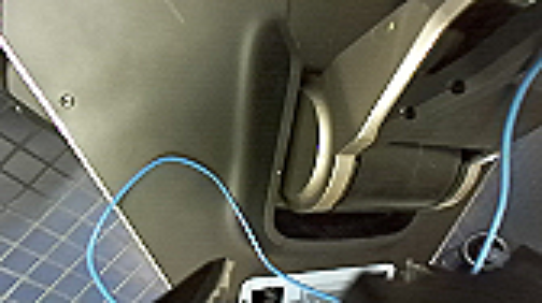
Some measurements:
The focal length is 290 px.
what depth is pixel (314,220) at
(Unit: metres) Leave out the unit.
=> 0.341
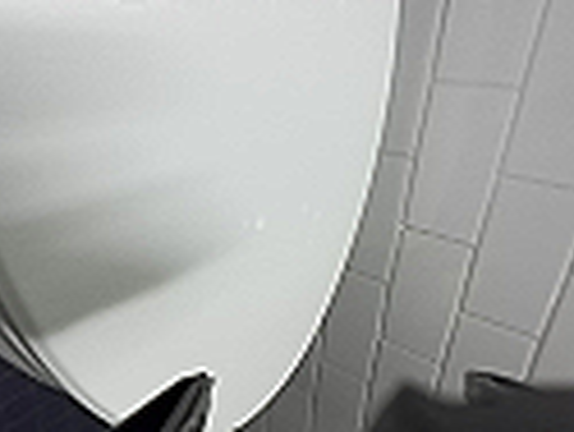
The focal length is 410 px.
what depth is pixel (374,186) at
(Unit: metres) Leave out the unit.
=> 0.484
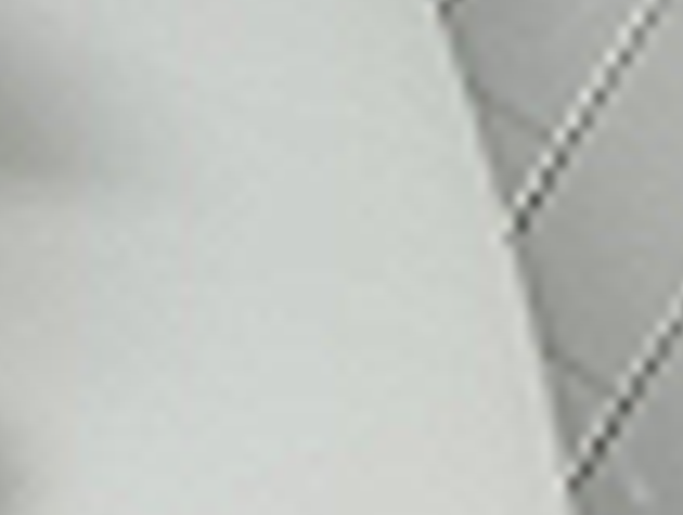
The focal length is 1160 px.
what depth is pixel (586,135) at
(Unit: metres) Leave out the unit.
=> 0.478
